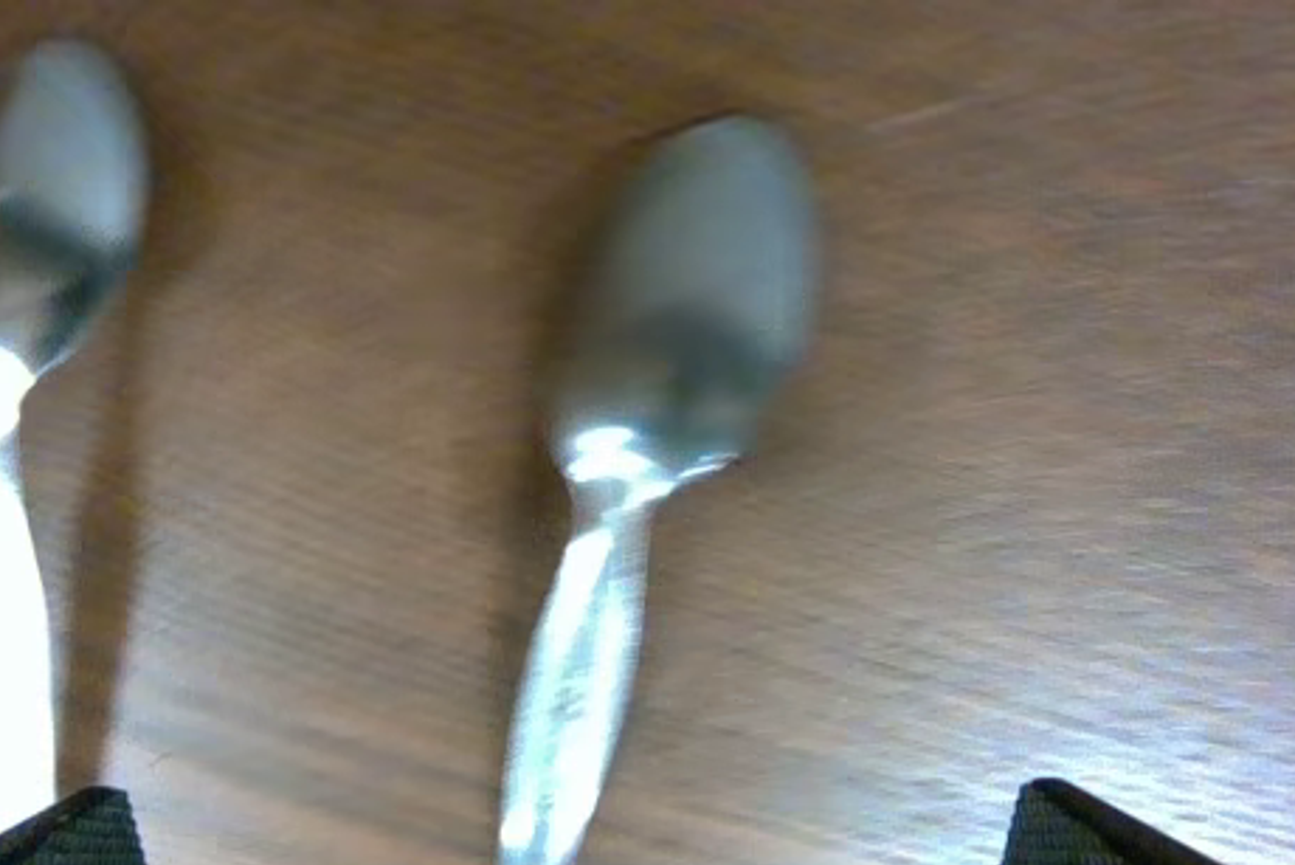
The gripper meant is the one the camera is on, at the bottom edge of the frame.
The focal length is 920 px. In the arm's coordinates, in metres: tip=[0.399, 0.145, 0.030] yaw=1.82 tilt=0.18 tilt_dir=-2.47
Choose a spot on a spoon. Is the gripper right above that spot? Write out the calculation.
Spoon: at (699, 311)
Spot straight below the gripper: (592, 669)
Offset right in the image ~ 0.012 m
Offset up in the image ~ 0.052 m
Image right, in the arm's axes = (cos(yaw), sin(yaw)) = (cos(1.82), sin(1.82)) = (-0.247, 0.969)
Image up, in the arm's axes = (-sin(yaw), cos(yaw)) = (-0.969, -0.247)
Move = offset right * image right + offset up * image up = 0.012 * (-0.247, 0.969) + 0.052 * (-0.969, -0.247) = (-0.053, -0.001) m
Target = tip + move = (0.399, 0.145) + (-0.053, -0.001) = (0.346, 0.144) m
Length of the move = sqrt((-0.053)**2 + (-0.001)**2) = 0.053 m
Lined up (within 0.02 m)? 0.053 >= 0.02, so no
